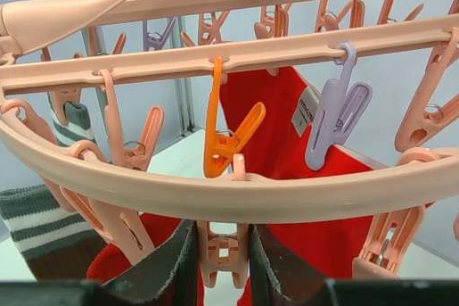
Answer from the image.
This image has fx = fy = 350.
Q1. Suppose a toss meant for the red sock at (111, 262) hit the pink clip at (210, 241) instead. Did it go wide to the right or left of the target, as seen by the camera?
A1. right

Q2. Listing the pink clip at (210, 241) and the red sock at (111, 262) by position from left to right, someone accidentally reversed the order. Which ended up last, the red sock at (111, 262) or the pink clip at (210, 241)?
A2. the red sock

